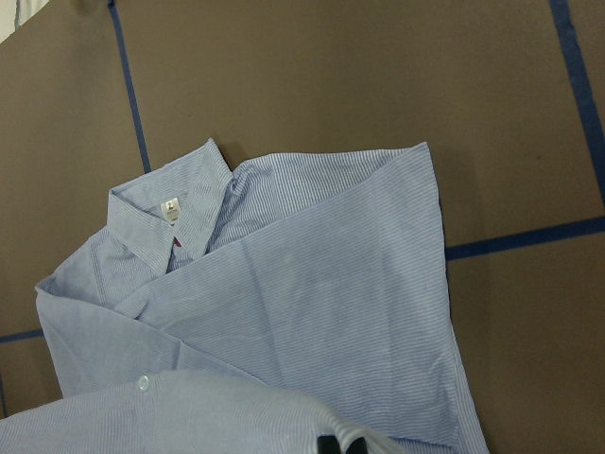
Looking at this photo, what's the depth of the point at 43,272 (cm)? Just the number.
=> 58
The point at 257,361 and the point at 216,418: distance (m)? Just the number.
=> 0.17
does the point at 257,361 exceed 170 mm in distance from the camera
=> yep
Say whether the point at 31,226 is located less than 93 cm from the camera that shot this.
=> yep
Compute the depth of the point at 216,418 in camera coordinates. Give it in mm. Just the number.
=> 241
